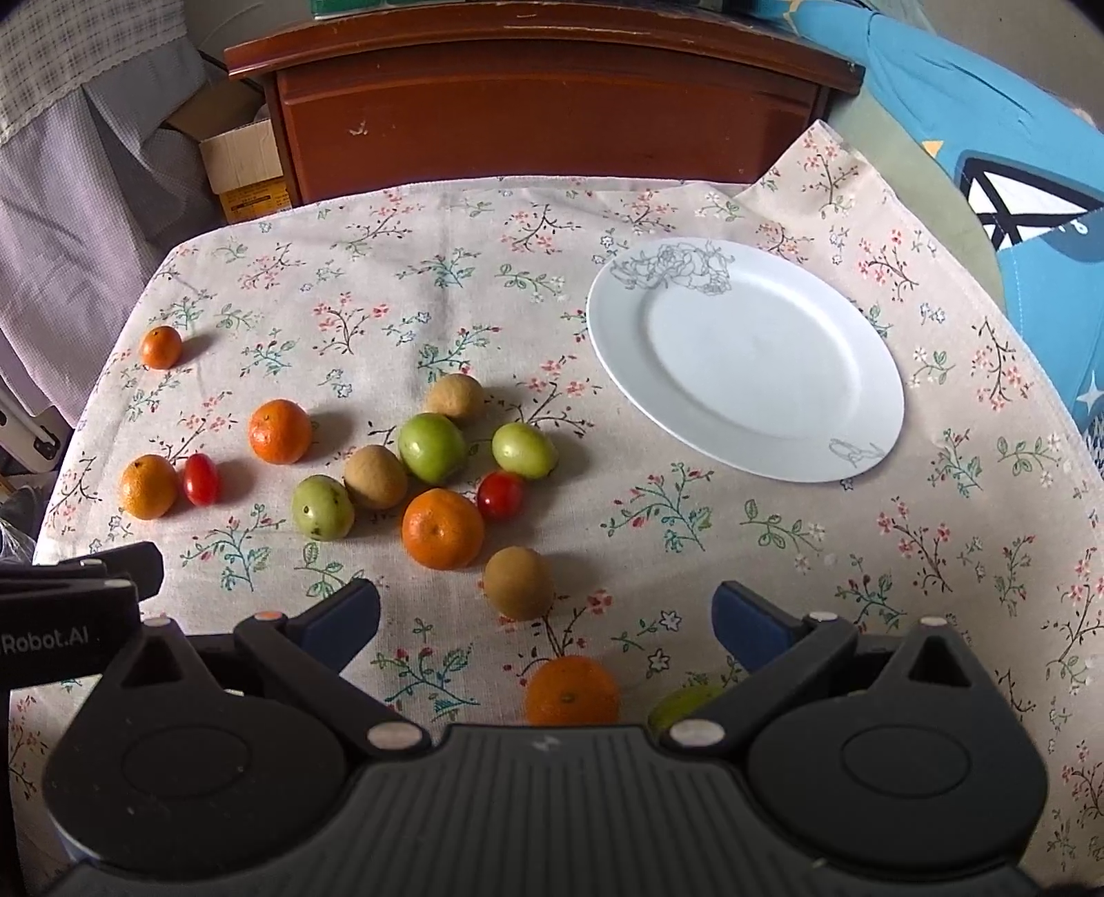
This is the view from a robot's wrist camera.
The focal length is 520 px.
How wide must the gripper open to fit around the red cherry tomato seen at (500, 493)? around 0.019 m
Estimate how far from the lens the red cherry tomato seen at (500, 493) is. around 0.213 m
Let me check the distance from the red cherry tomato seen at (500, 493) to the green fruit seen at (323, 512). around 0.074 m
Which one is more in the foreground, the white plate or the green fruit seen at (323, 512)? the green fruit
